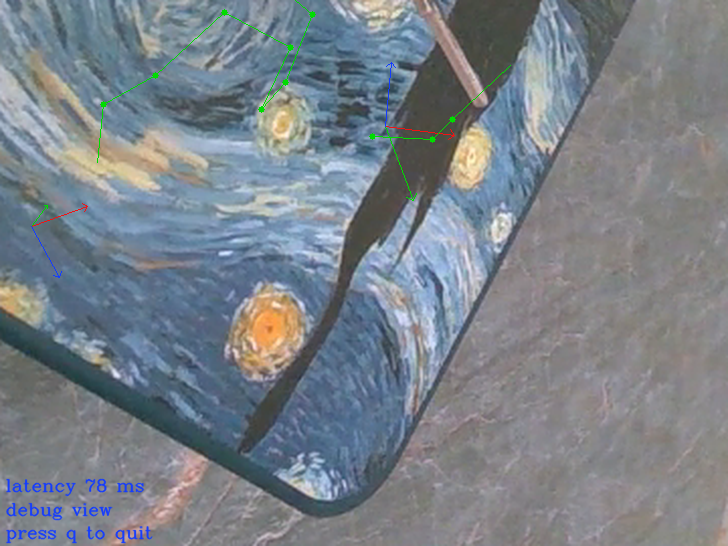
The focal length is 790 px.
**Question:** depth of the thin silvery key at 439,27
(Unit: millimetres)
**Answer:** 113

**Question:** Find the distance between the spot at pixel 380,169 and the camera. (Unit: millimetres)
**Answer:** 109

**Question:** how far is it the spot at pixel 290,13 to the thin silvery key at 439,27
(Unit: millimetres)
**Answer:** 29

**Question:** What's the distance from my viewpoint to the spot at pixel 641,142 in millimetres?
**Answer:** 338

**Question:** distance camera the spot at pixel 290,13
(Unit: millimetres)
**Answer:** 93

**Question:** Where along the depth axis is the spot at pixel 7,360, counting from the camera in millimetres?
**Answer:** 159

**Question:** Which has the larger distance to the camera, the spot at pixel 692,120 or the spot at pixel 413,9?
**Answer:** spot at pixel 692,120

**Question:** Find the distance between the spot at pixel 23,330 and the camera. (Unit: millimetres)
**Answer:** 78

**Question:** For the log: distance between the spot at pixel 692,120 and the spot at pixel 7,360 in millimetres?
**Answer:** 327

